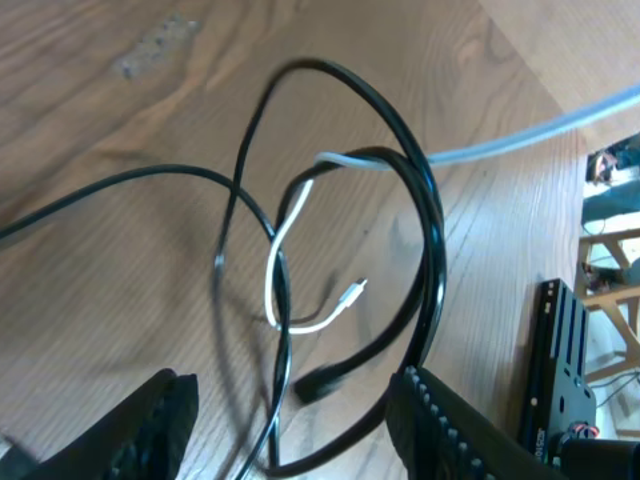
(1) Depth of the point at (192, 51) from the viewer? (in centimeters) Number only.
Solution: 30.7
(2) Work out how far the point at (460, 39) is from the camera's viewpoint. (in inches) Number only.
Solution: 22.7
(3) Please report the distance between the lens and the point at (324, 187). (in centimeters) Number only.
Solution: 34.5
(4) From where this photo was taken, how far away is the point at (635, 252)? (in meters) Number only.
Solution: 1.850
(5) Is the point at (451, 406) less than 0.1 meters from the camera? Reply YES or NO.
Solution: YES
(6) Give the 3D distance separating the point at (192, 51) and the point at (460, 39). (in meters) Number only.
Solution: 0.404
